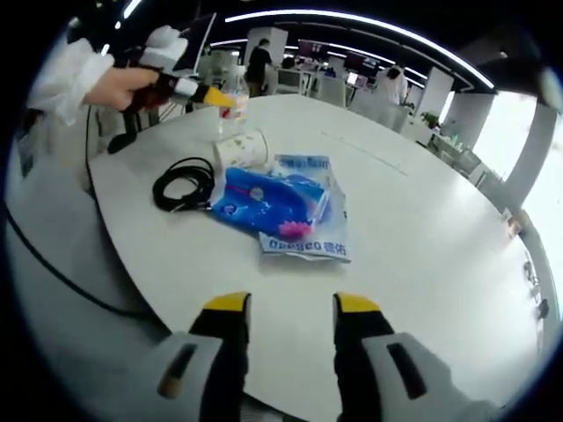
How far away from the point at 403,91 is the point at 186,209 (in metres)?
2.741

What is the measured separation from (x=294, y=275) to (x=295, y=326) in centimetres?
5.7

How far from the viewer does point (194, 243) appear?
198 millimetres

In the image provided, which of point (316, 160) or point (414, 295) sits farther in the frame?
point (316, 160)

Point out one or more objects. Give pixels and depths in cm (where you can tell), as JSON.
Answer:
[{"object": "cup", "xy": [242, 148], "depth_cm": 27.5}, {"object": "bottle", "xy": [234, 88], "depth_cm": 28.5}, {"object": "white sleeve", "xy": [75, 75]}, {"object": "flat printed bag", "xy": [318, 237], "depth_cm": 21.4}, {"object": "coiled black cable", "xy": [182, 187]}, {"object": "blue packet", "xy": [264, 204], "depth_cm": 23.8}]

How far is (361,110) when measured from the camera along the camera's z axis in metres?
1.174

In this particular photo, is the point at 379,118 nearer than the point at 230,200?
No

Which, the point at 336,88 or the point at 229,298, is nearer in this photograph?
the point at 229,298

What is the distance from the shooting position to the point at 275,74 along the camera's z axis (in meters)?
2.372

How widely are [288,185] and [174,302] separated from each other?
0.191 m

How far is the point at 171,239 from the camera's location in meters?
0.193

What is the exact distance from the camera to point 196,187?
263mm

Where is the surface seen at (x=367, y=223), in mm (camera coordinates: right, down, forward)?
(122, 16, 273)

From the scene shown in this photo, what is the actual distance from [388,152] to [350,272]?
512 millimetres

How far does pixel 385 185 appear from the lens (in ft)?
1.226

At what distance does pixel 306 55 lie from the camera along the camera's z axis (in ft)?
8.305

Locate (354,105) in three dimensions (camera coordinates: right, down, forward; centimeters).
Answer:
(50.6, -83.8, 118.5)

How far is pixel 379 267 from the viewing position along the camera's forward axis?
217 mm
